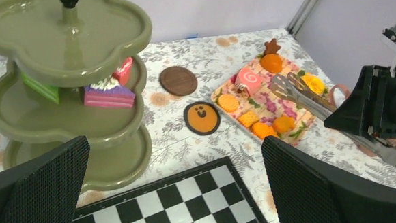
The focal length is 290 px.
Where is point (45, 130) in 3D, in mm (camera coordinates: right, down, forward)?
(-197, 25, 369)

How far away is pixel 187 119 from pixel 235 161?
132mm

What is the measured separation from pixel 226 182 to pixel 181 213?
104 millimetres

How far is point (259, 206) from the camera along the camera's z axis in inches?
21.73

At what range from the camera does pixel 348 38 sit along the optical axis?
0.840 metres

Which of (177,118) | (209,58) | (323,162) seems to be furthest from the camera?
(209,58)

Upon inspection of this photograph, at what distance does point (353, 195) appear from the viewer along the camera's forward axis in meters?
0.078

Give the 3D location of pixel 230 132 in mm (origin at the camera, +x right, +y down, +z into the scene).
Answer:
(68, 44, 637)

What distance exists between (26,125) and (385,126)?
478 mm

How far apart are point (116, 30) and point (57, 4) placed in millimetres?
91

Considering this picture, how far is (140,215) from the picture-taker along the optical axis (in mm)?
463

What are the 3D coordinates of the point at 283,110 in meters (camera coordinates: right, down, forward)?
(0.203, -0.003, 0.711)

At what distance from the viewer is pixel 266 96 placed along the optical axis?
725 mm

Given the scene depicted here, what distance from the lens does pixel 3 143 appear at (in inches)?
19.32

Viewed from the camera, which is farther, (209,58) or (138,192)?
(209,58)

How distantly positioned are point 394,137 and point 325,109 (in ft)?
0.361

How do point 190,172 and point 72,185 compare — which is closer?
point 72,185

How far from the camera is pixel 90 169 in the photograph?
49.9 cm

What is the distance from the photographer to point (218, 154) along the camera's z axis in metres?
0.596

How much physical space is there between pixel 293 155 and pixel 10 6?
390mm

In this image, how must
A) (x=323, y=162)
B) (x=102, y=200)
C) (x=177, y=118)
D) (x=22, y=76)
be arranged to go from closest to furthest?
(x=323, y=162) → (x=22, y=76) → (x=102, y=200) → (x=177, y=118)

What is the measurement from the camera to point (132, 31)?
379mm

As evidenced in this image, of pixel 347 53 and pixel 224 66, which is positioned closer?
pixel 224 66
